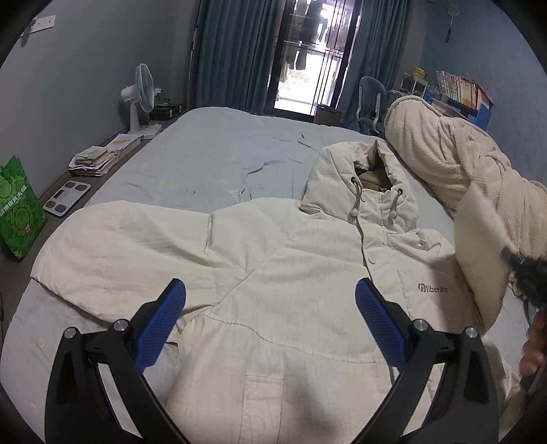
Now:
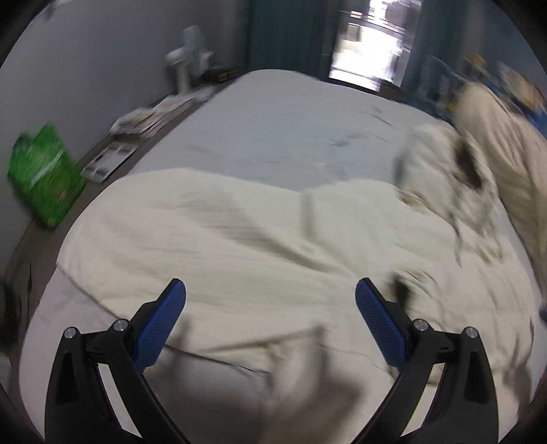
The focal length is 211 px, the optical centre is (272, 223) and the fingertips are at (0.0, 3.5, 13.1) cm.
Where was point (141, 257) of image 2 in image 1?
[93, 264]
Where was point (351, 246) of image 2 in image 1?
[240, 248]
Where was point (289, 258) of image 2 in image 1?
[190, 259]
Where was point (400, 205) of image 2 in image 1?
[298, 214]
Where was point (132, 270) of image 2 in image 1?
[88, 273]
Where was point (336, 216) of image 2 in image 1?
[232, 228]
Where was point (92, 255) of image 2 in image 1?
[59, 266]
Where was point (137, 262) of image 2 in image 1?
[90, 268]
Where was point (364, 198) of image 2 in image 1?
[260, 212]
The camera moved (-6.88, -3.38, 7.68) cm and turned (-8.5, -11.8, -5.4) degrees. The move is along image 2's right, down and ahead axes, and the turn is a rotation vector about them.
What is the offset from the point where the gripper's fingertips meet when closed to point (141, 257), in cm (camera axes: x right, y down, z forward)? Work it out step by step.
Match in image 1: (93, 264)
Lens distortion: too large to triangulate
Estimated depth ≈ 17.9 cm
Right of the camera ≈ -13.1 cm
Down from the camera ≈ 3.4 cm
Offset = (right, down, depth) − fingertips = (-13.1, 3.4, 17.9) − (0.0, 3.5, 13.1) = (-13.1, -0.1, 4.8) cm
Between the fingers? no
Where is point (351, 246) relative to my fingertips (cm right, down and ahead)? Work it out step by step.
Match in image 1: (240, 248)
Lens distortion: too large to triangulate
Estimated depth ≈ 21.6 cm
Right of the camera ≈ 8.7 cm
Down from the camera ≈ 2.5 cm
Offset = (right, down, depth) − fingertips = (8.7, 2.5, 21.6) − (0.0, 3.5, 13.1) = (8.7, -1.0, 8.5) cm
Between the fingers? no
